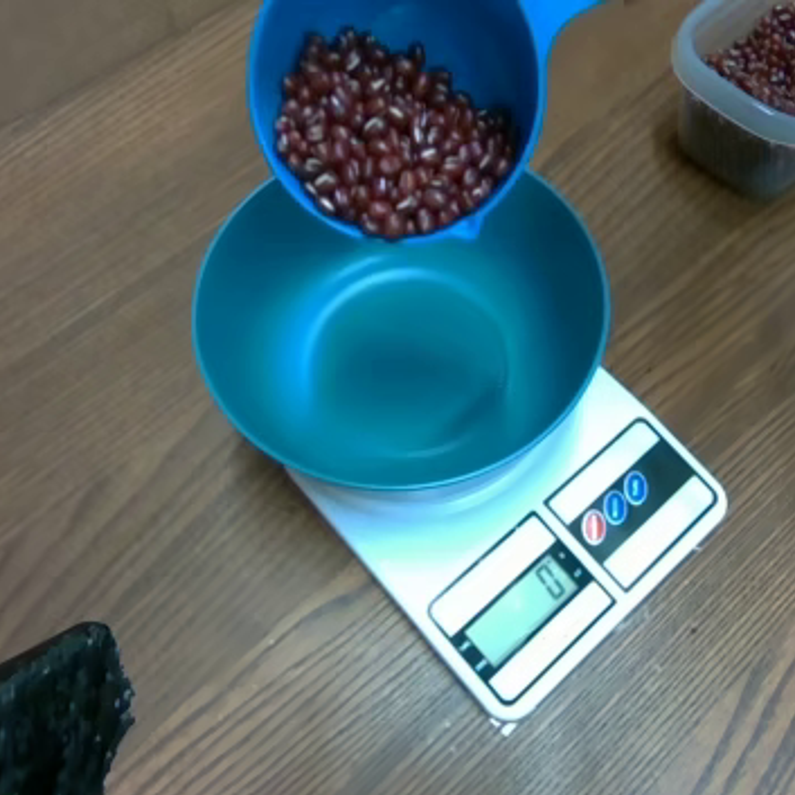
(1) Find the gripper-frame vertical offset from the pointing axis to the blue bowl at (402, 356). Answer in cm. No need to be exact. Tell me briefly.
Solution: Move 6 centimeters down.
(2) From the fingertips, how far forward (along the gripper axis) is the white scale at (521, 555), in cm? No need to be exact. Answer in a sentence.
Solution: The remaining forward travel before the fingers are even with the white scale at (521, 555) is 20 centimeters.
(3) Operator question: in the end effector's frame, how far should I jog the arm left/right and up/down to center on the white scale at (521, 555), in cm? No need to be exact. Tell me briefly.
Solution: Go 2 centimeters right and 13 centimeters down.
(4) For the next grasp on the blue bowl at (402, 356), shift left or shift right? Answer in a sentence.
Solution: For alignment with the blue bowl at (402, 356), the direction of travel is left.
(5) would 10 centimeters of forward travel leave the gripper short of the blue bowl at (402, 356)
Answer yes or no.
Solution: yes
